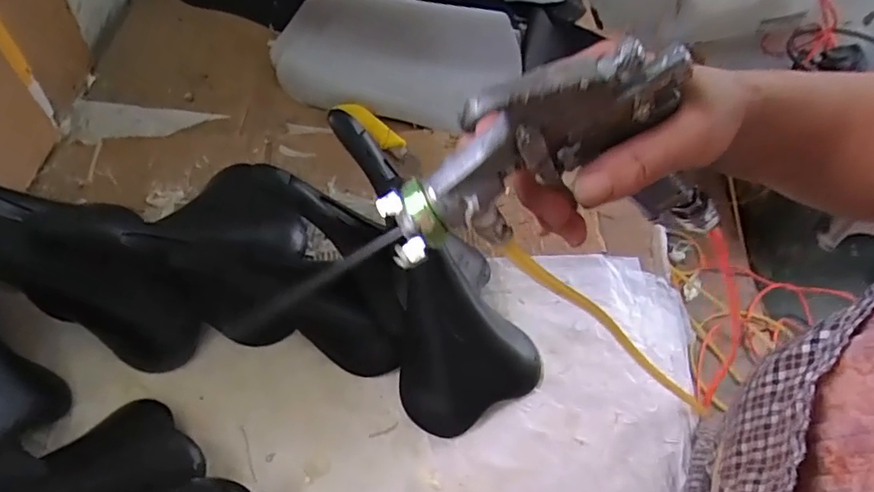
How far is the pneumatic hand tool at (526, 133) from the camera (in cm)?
25.2
